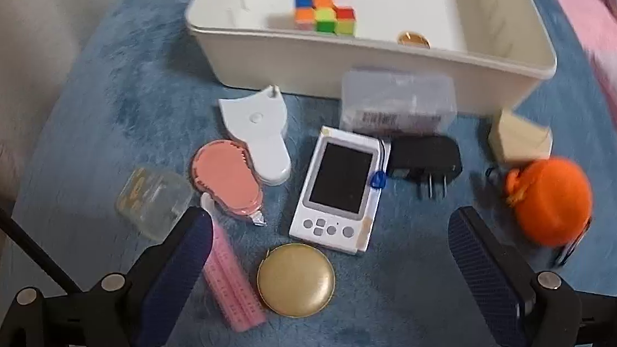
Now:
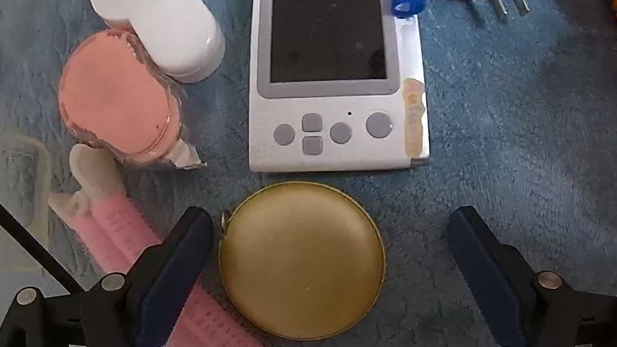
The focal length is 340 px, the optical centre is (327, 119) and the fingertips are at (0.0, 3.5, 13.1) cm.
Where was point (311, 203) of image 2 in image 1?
[309, 256]
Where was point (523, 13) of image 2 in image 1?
[445, 196]
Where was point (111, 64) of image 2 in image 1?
[230, 160]
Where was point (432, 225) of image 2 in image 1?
[361, 285]
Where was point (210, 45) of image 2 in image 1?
[284, 172]
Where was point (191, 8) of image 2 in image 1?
[282, 154]
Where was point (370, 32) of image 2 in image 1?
[357, 191]
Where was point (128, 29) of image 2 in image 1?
[244, 147]
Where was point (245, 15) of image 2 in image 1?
[304, 162]
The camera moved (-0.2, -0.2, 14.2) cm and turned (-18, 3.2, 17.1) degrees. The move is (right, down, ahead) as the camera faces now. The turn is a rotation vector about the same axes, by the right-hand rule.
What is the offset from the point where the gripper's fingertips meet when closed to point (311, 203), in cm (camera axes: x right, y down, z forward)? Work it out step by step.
Same point in image 1: (309, 256)
Lens distortion: too large to triangulate
Depth by eye: about 10.3 cm
Right of the camera = (x - centre x) * depth / focal length = (311 - 327) * 10.3 / 340 = -0.5 cm
Down from the camera = (y - centre y) * depth / focal length = (203 - 119) * 10.3 / 340 = 2.5 cm
From the fingertips = (right, down, depth) - fingertips = (-0.5, 2.5, 10.3) - (0.0, 3.5, 13.1) = (-0.5, -1.0, -2.8) cm
Between the fingers? maybe
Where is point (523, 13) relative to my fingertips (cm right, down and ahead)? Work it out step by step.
Same point in image 1: (445, 196)
Lens distortion: too large to triangulate
Depth by eye: about 13.1 cm
Right of the camera: about 9.0 cm
Down from the camera: about -4.8 cm
From the fingertips = (right, down, depth) - fingertips = (9.0, -4.8, 13.1) - (0.0, 3.5, 13.1) = (9.0, -8.3, 0.0) cm
Between the fingers? no
